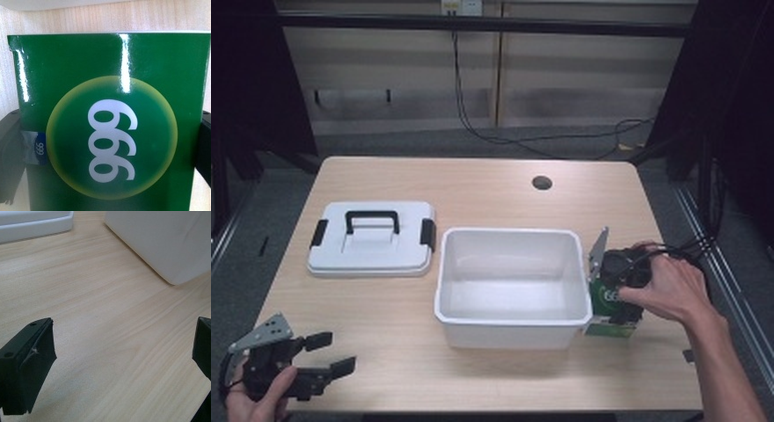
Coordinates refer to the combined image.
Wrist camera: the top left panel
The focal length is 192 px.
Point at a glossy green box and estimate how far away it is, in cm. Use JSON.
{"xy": [111, 88], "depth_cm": 7.3}
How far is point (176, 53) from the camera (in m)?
0.069
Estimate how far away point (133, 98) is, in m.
0.073
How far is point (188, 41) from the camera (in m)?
0.068
